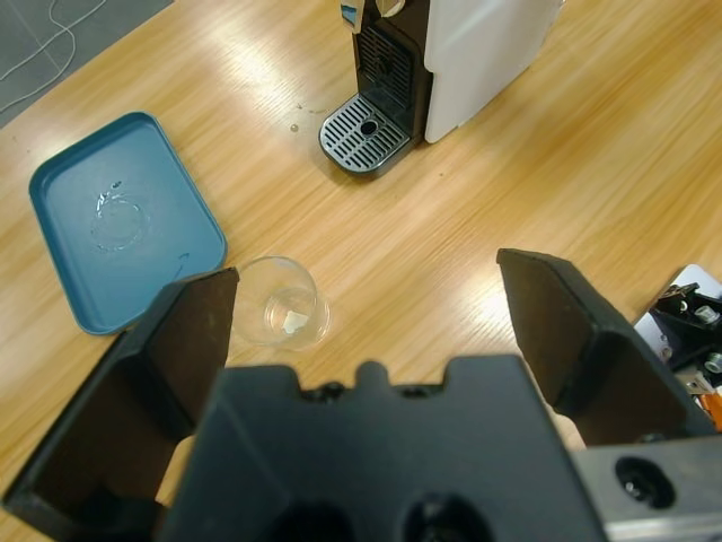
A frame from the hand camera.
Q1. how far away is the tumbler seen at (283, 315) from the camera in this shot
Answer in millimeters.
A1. 340 millimeters

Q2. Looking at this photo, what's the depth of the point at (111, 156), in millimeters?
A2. 394 millimeters

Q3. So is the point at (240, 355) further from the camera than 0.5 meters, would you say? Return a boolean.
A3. false

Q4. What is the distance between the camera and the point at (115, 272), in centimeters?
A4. 36.0 centimeters

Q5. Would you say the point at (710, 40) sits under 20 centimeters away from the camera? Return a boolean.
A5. false

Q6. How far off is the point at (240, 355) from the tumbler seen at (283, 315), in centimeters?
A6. 5.7 centimeters

